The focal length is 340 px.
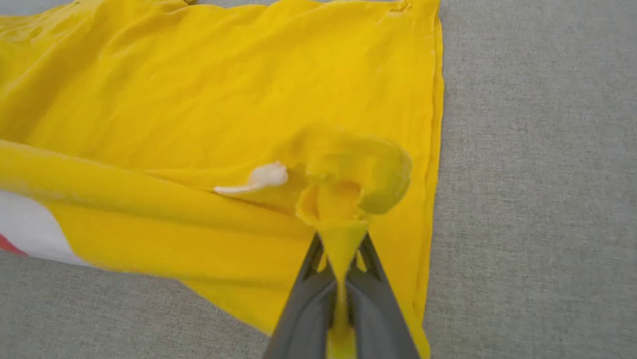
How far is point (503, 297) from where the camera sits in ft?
0.446

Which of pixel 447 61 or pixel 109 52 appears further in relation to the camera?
pixel 109 52

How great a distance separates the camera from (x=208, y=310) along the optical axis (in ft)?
0.523

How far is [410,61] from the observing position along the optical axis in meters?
0.222

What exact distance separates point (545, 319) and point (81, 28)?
366 mm

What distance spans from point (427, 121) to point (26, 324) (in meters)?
0.238

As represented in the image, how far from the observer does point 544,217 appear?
15.2 centimetres

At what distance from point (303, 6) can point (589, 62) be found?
0.201 meters

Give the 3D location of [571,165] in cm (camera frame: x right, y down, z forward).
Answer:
(13.2, -0.8, 16.5)

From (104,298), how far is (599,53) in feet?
1.078

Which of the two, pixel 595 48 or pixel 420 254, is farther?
pixel 595 48

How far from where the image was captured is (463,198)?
0.164 metres

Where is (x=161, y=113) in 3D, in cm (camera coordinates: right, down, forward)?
(-10.1, -4.2, 23.0)

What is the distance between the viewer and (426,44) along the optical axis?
229mm

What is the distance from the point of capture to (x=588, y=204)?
152mm

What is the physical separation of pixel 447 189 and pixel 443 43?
121 mm

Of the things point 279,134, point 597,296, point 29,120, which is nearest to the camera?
point 597,296

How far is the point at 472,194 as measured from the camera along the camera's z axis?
0.164 metres

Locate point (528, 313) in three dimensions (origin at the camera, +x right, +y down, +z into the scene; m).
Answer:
(0.090, 0.057, 0.131)

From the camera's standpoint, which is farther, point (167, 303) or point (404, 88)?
point (404, 88)

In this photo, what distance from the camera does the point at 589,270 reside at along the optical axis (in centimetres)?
13.6

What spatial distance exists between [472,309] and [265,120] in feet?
0.508

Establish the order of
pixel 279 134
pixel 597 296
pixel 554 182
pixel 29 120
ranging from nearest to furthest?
pixel 597 296, pixel 554 182, pixel 279 134, pixel 29 120
